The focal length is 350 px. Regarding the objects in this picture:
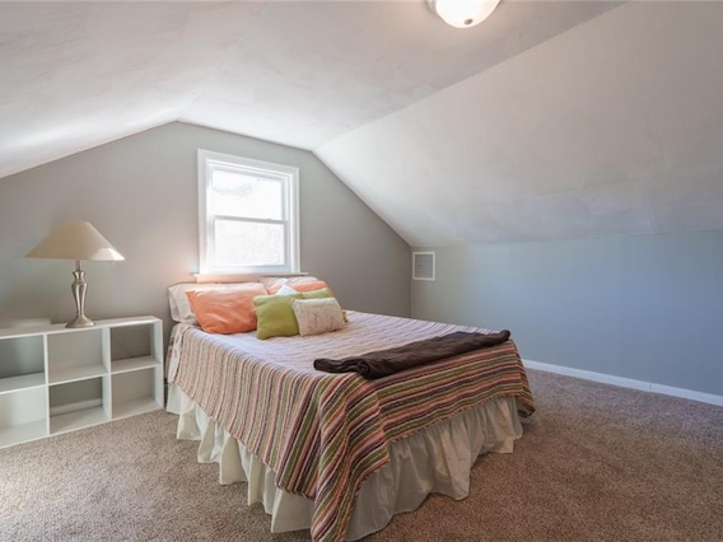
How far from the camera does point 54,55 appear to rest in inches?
41.7

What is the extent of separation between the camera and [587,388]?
10.1ft

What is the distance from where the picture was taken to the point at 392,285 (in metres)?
4.62

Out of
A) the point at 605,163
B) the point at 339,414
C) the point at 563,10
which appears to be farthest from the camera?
the point at 605,163

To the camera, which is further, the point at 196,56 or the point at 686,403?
the point at 686,403

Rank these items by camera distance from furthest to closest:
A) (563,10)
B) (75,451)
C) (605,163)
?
(605,163) > (75,451) > (563,10)

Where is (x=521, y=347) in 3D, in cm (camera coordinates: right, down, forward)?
(174, 84, 381)

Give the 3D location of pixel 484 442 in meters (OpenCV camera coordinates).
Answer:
(0.71, 0.99, 2.01)

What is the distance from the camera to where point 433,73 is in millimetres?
2238

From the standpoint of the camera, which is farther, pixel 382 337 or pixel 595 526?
pixel 382 337

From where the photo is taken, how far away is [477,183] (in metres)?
3.23

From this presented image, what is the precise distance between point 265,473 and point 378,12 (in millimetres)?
2217

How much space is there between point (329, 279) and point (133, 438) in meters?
2.31

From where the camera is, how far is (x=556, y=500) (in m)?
1.63

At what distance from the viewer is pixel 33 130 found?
1623 millimetres

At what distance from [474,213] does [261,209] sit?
2200 millimetres

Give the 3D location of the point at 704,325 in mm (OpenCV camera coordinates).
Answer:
(2692, 425, 2770)

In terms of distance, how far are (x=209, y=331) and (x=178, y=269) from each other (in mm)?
859

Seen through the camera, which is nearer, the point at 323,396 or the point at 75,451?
the point at 323,396

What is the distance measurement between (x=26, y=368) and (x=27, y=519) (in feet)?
4.12

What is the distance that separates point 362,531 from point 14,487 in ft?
5.76

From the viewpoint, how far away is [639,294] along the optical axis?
3060 mm

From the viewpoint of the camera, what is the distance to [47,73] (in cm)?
115
